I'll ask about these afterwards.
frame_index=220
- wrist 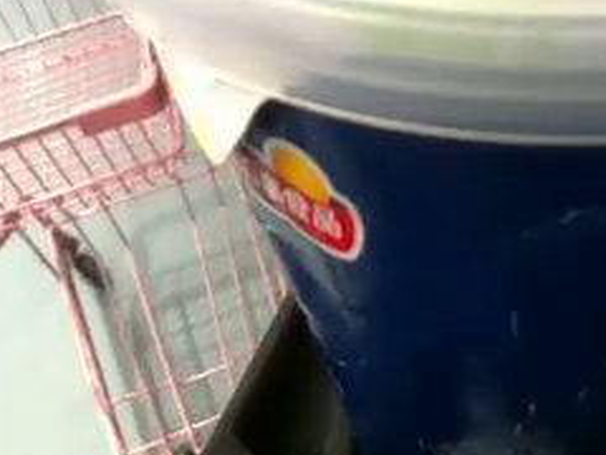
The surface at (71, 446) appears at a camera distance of 1.3 metres.
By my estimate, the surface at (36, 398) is 1.4 metres from the camera.
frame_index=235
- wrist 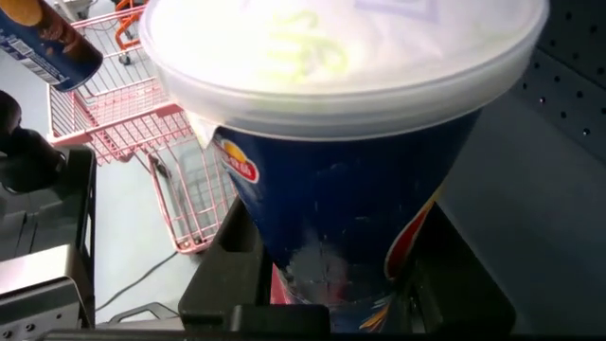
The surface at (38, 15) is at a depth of 0.3 metres.
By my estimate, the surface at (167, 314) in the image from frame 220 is 1.4 metres from the camera.
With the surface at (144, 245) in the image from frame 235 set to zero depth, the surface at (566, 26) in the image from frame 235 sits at -0.9 metres.
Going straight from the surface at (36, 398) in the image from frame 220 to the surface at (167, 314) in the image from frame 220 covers 0.2 metres.
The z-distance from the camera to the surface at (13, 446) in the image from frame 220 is 1.3 metres.
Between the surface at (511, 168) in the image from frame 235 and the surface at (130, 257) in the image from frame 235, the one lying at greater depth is the surface at (130, 257) in the image from frame 235.
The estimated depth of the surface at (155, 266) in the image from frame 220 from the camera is 1.5 metres.
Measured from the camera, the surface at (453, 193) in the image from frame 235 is 0.3 metres away.
